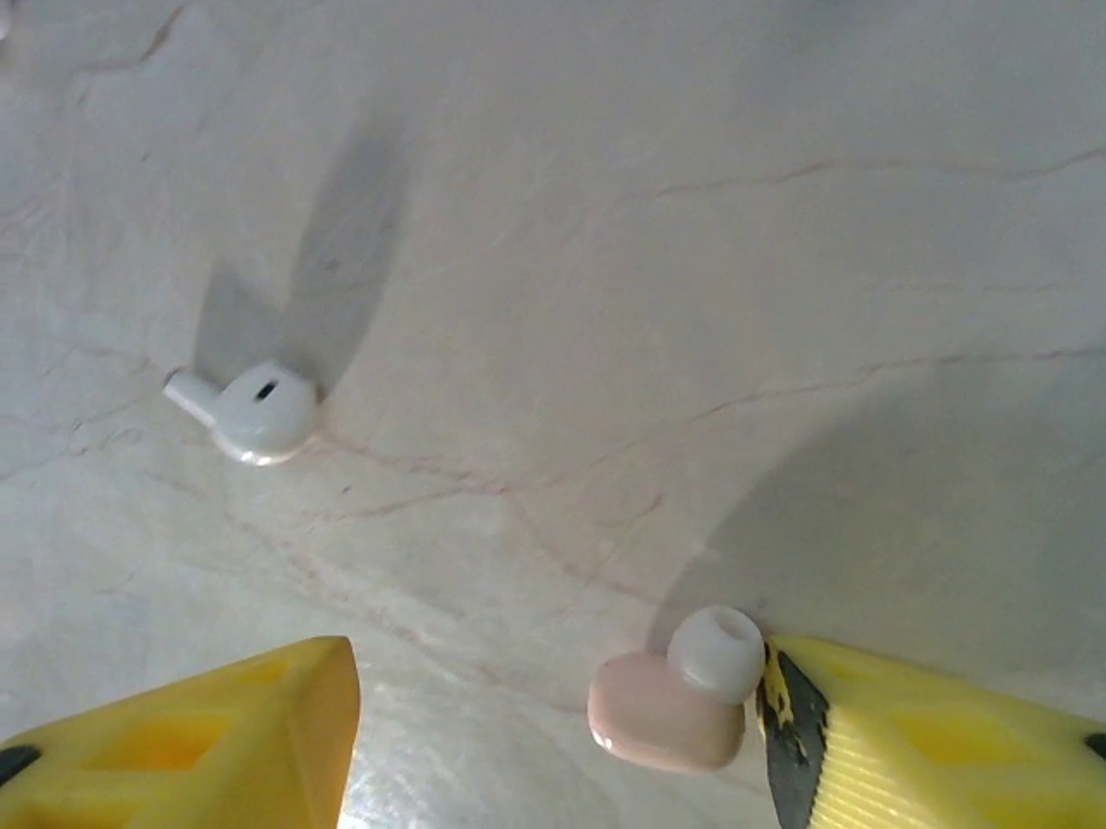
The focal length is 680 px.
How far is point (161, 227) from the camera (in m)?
0.118
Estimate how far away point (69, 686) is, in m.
0.178
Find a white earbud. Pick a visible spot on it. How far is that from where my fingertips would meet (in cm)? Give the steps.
Where the fingertips would meet: at (555, 672), depth ≈ 9.3 cm
White earbud: at (260, 411), depth ≈ 10.7 cm
Ahead = object depth − fingertip depth = 10.7 − 9.3 = 1.4 cm
Right of the fingertips ≈ -4.6 cm
Down from the fingertips ≈ -3.6 cm
Distance = √(ahead² + right² + down²) = √(1.4² + (-4.6)² + (-3.6)²) = 6.0 cm
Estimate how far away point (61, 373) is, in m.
0.141
